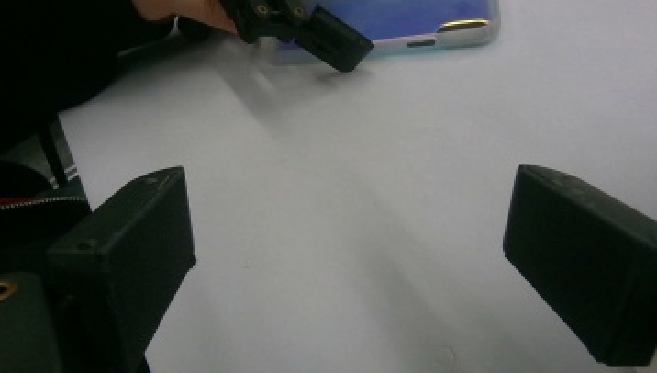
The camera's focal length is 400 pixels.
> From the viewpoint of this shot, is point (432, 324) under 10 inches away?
Yes
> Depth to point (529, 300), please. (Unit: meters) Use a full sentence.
In this image, the depth of point (529, 300) is roughly 0.148 meters.
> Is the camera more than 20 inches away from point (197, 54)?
No
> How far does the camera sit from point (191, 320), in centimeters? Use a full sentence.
Seen from the camera, point (191, 320) lies at a depth of 17.3 centimeters.
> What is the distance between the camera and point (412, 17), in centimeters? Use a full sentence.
The distance from the camera to point (412, 17) is 25.8 centimeters.
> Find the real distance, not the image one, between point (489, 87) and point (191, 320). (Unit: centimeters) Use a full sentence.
Point (191, 320) lies at a distance from point (489, 87) of about 18.6 centimeters.
